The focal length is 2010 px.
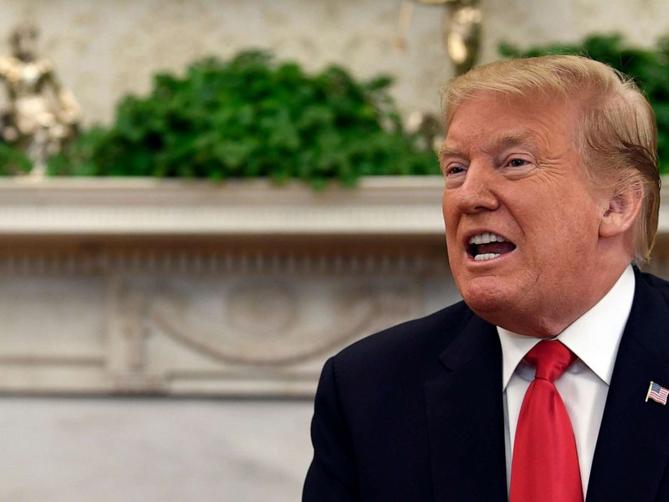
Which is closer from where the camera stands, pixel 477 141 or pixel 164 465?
pixel 477 141

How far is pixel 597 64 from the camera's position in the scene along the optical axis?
2.10m

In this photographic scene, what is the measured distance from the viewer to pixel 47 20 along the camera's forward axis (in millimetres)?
6832

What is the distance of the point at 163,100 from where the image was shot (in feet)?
19.0

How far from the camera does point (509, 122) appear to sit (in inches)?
79.6

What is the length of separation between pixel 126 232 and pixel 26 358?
0.95m

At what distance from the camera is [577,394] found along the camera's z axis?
2.10 meters

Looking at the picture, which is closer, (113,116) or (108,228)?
(108,228)

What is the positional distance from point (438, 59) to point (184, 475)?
5.75ft

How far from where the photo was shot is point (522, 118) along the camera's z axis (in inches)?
79.6

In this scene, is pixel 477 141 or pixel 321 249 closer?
pixel 477 141

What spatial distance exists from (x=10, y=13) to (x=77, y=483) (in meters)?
1.93

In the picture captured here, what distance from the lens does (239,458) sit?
5795 millimetres

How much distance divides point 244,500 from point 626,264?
3.33 meters

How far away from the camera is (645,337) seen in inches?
82.7

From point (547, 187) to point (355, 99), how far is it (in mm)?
3933

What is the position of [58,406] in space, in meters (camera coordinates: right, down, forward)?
(-0.89, 0.50, 6.49)

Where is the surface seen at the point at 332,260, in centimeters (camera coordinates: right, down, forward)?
(0, 3, 616)

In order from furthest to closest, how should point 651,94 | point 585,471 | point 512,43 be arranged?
point 512,43 → point 651,94 → point 585,471

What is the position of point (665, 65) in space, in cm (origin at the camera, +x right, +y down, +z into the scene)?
(92, -52, 560)

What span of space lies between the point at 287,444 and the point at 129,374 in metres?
0.66

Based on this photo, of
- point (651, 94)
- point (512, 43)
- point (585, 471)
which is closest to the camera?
point (585, 471)

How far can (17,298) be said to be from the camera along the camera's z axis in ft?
21.2
